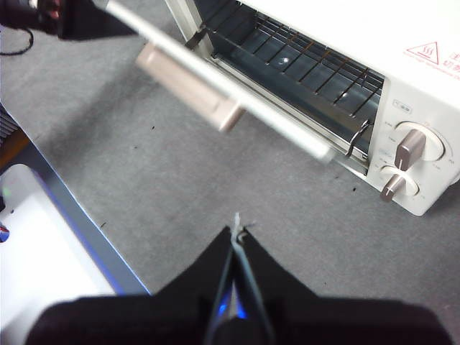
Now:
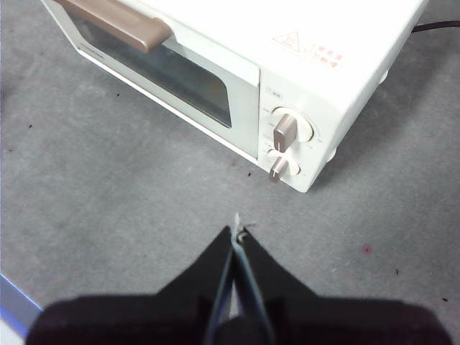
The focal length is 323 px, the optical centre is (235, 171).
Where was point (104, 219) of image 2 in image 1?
[208, 217]
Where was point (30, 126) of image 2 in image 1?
[153, 127]
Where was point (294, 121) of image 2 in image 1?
[423, 137]
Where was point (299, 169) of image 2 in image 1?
[417, 190]
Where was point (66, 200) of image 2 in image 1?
[177, 195]
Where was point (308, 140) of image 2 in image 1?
[437, 159]
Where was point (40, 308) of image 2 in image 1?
[148, 290]
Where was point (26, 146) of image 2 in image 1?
[148, 145]
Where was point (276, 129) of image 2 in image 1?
[401, 145]
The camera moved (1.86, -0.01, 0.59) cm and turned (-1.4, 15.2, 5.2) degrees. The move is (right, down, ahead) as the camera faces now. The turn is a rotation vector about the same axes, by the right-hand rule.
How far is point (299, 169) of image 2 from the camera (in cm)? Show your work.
In image 1: (417, 190)
Lens distortion: small
Corrected for the turn = (417, 190) rotated by (1.4, -15.2, -5.2) degrees = (317, 169)
Parallax in x = 317 - 299 = 18 px
Pixels from centre = 317 - 235 = 82 px
Depth = (focal length * move right - pixels from centre * move ahead) / parallax = (323 * 1.86 - 82 * 0.59) / 18 = (600.78 - 48.38) / 18 = 552.4 / 18 = 30.7 cm
